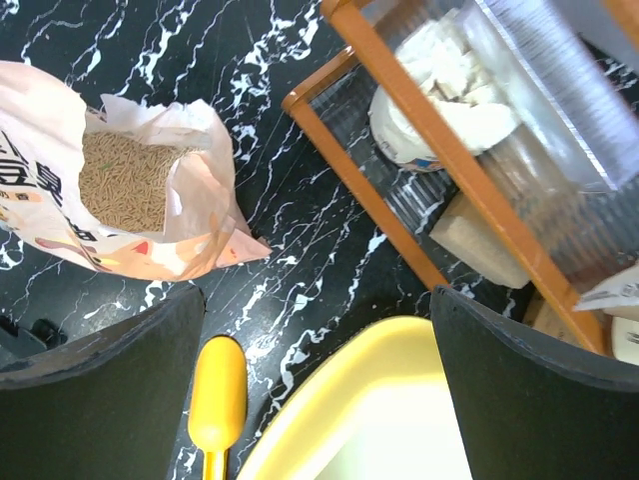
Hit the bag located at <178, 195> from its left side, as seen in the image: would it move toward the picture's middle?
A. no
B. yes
B
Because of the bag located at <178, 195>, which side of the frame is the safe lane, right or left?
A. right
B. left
A
